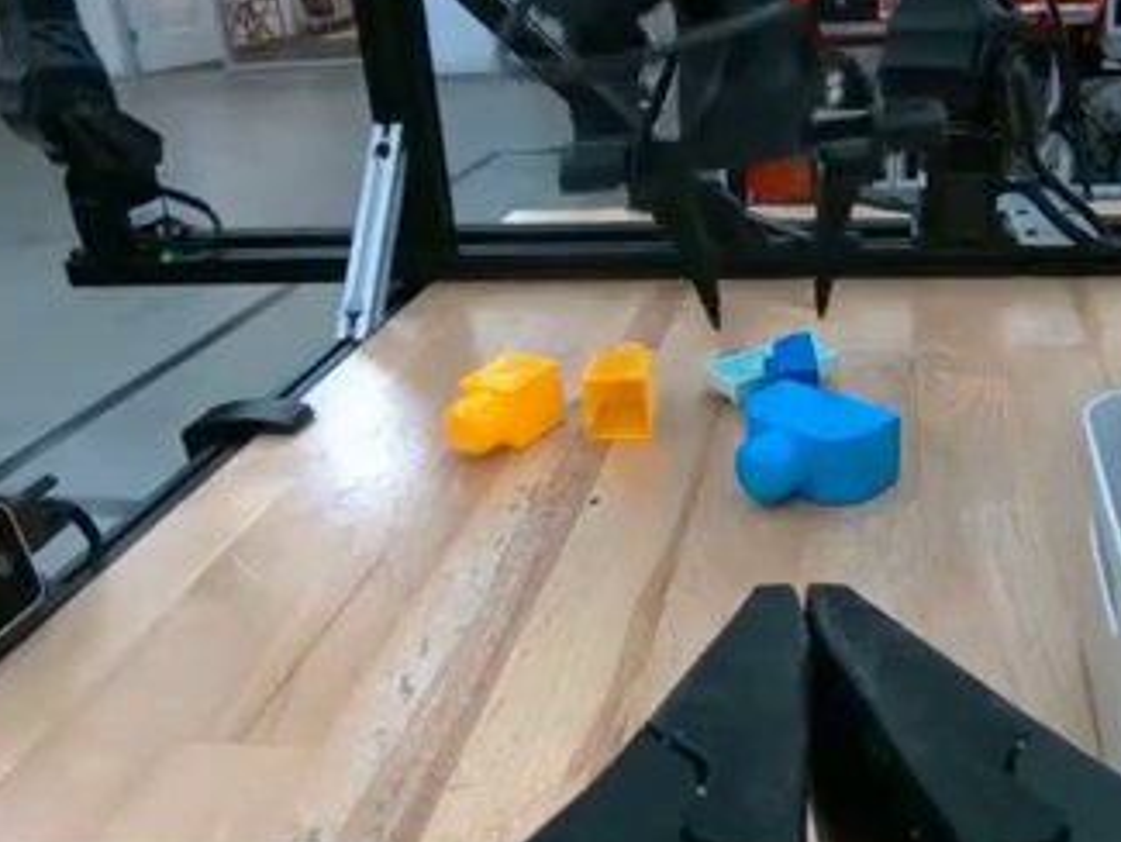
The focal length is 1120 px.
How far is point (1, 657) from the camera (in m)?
0.403
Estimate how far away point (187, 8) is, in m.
4.673
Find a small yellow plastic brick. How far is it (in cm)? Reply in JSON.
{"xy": [508, 412], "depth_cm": 52.4}
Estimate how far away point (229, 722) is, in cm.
36.2
